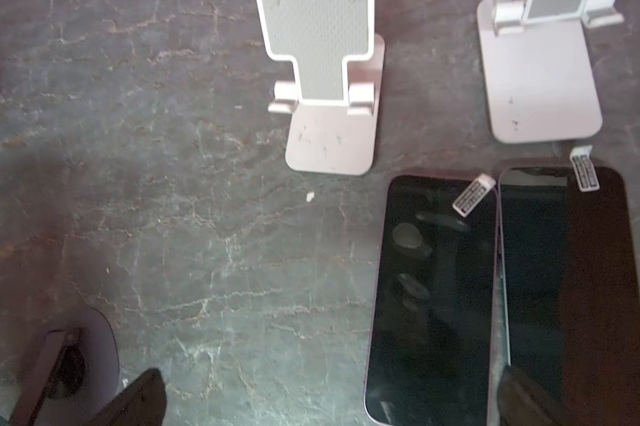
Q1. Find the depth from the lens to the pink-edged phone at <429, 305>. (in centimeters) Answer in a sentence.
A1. From the look of it, the pink-edged phone at <429, 305> is 21.1 centimetres from the camera.

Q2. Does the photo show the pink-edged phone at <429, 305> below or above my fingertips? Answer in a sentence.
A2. In the photo, the pink-edged phone at <429, 305> is above the fingertips.

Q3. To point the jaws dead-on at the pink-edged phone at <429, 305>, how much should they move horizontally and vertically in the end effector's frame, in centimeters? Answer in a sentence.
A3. Aligning the claw with the pink-edged phone at <429, 305> in the end effector's frame takes 6.3 centimetres right and 6.1 centimetres down.

